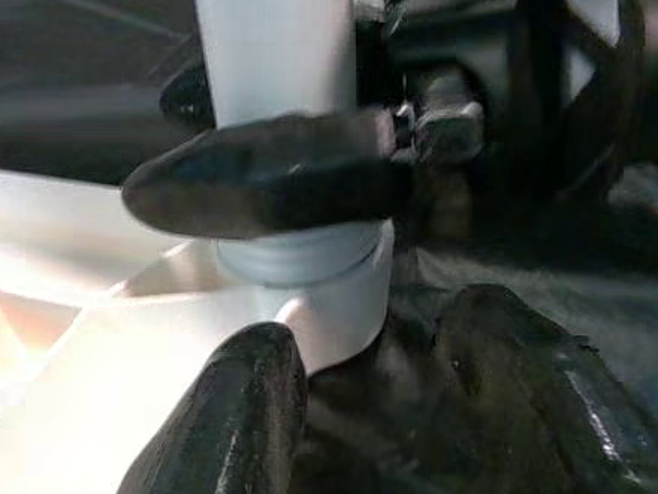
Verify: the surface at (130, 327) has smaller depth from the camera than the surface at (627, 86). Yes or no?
No
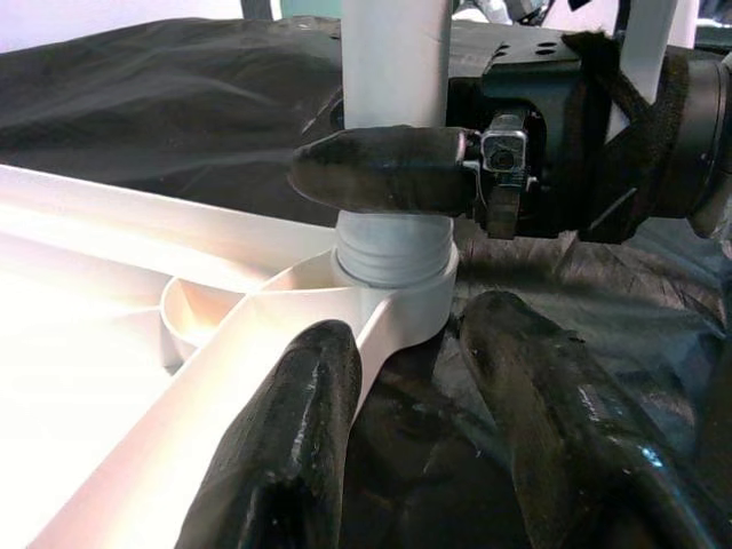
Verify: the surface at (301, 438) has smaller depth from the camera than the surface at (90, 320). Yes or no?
Yes
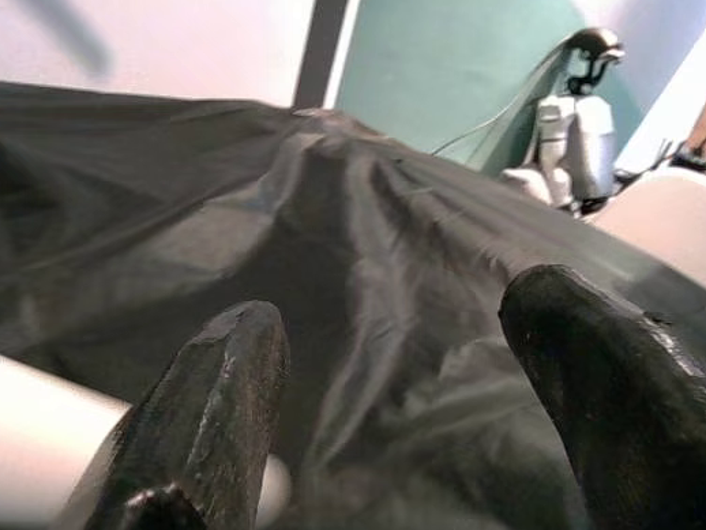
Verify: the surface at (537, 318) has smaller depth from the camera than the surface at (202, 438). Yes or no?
No
